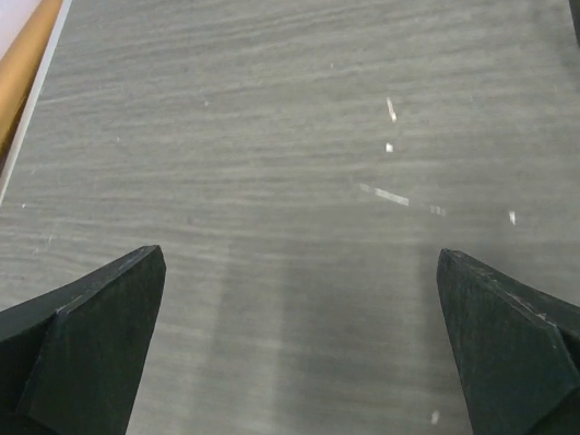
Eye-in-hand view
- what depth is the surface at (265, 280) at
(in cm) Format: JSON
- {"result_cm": 20.0}
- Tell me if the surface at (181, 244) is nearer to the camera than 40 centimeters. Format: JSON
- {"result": true}
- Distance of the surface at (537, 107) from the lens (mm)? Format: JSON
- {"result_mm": 171}
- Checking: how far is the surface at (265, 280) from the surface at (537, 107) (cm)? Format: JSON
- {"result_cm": 12.6}
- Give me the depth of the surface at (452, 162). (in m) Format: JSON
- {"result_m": 0.180}
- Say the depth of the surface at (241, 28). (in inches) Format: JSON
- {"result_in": 10.1}
